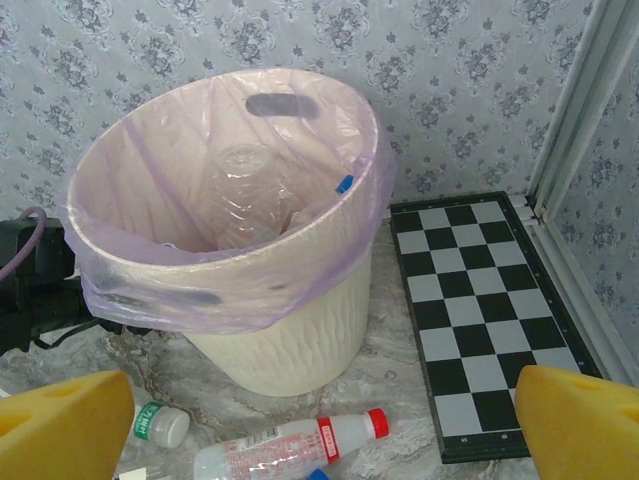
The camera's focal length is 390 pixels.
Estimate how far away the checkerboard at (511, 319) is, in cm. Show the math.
Real size ≈ 18.3 cm
Edge pixels: (417, 340), (564, 308)
Apparent size = √((564 − 417)² + (340 − 308)²) = 150 px
Depth = focal length × real size ÷ apparent size = 390 × 18.3 ÷ 150 = 47.6 cm
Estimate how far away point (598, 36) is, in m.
0.464
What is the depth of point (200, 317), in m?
0.273
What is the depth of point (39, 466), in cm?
6.5
